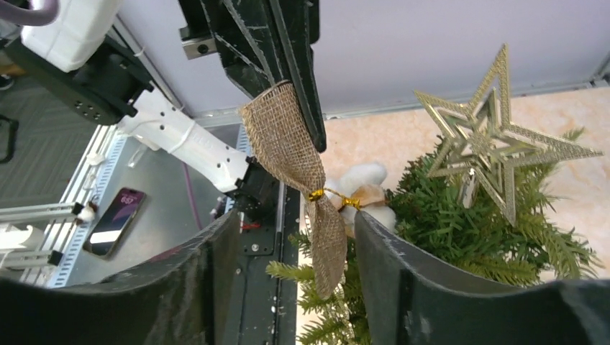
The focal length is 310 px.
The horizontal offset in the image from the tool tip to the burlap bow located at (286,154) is 4 millimetres left.
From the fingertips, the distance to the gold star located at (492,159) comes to 107 millimetres.
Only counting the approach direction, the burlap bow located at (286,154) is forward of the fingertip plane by 8 millimetres.
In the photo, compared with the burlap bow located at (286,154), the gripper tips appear lower.
